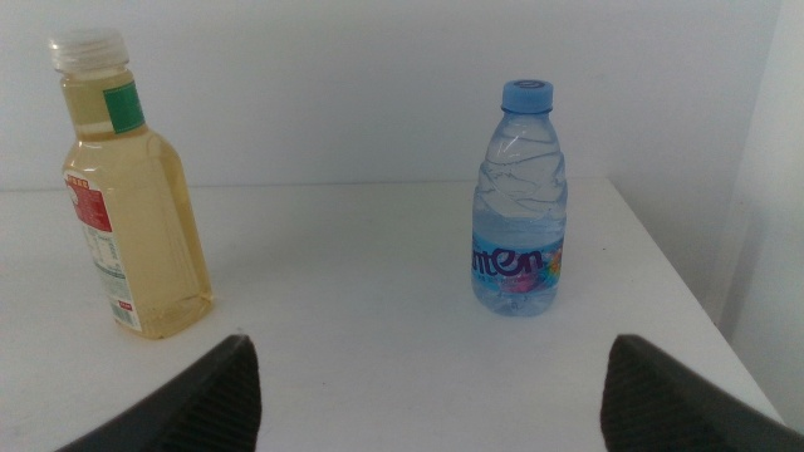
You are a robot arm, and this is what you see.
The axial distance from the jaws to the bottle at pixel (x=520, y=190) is 25 centimeters.
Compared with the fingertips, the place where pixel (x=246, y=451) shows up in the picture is lower.
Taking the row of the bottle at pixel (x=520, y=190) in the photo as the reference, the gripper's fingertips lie below it.
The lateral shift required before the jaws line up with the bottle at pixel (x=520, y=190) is 7 centimeters to the right.
